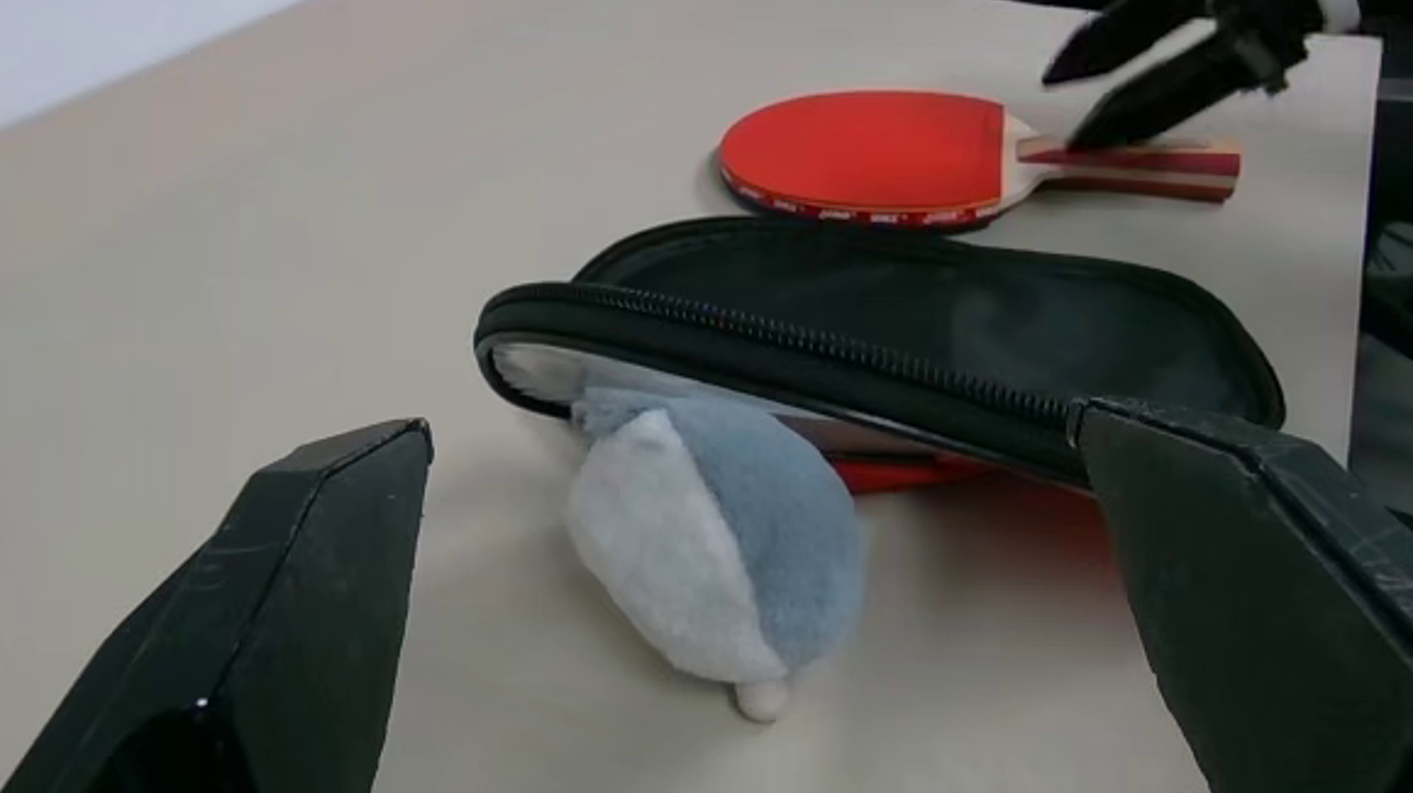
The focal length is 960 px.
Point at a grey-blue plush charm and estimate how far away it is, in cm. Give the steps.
Position in the image: (711, 516)
Edges: (573, 407), (840, 639)
Apparent span = √((840 − 573)² + (639 − 407)²) = 354 px
Physical span ≈ 8.8 cm
Depth = focal length × physical span ÷ apparent span = 960 × 8.8 ÷ 354 = 23.9 cm
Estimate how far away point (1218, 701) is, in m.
0.08
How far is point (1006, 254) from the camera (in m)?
0.37
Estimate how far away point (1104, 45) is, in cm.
44.3
